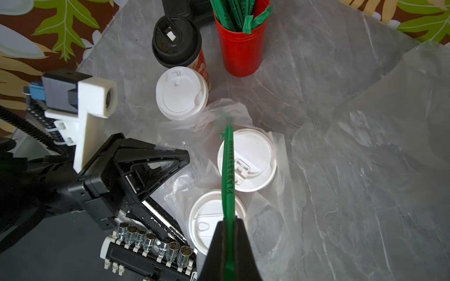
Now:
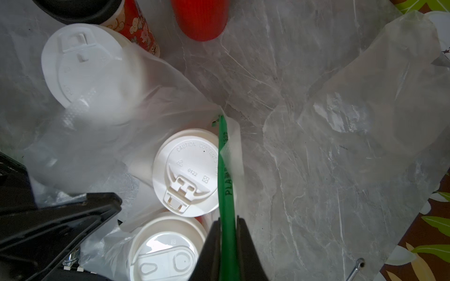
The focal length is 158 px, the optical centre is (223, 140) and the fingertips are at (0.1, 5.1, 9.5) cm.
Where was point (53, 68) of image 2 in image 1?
[161, 90]
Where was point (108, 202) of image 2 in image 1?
[184, 153]
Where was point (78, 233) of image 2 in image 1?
[165, 173]
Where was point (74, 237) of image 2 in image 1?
[162, 175]
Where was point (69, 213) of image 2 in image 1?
[167, 154]
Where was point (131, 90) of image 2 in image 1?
[200, 102]
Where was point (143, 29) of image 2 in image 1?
[204, 70]
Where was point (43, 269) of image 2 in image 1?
[146, 190]
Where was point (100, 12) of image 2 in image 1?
[187, 60]
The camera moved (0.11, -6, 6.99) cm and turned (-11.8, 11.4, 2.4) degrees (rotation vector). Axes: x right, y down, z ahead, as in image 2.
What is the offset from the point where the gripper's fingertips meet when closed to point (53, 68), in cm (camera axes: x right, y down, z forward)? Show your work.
Match in image 1: (161, 90)
Lens distortion: small
Without the rotation = (161, 90) rotated by (11.8, -11.4, -2.4) degrees = (109, 47)
Shift in x = 109 - 53 = 56 px
Pixels from centre = 109 - 223 = -114 px
Depth = (focal length * move right - pixels from centre * move ahead) / shift = (158 * 0.11 - (-114) * 6.99) / 56 = (17.38 - (-796.86)) / 56 = 814.24 / 56 = 14.5 cm
Right of the camera: about -15.7 cm
Down from the camera: about -6.1 cm
Offset = (right, down, depth) - fingertips = (-15.7, -6.1, 14.5) - (0.1, 5.1, 9.5) = (-15.8, -11.2, 5.0) cm
Would closing now pinch that exact spot? no
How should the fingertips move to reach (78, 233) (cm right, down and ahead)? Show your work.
Match in image 1: (165, 173)
Lens distortion: small
Without the rotation = (165, 173) rotated by (11.8, -11.4, -2.4) degrees = (129, 145)
Shift in y = 145 - 233 = -88 px
Pixels from centre = 145 - 140 = 5 px
Depth = (focal length * move down - pixels from centre * move ahead) / shift = (158 * (-6) - 5 * 6.99) / (-88) = (-948 - 34.95) / (-88) = -982.95 / (-88) = 11.2 cm
Right of the camera: about -10.4 cm
Down from the camera: about 6.2 cm
Offset = (right, down, depth) - fingertips = (-10.4, 6.2, 11.2) - (0.1, 5.1, 9.5) = (-10.5, 1.1, 1.7) cm
Would closing now pinch that exact spot? no
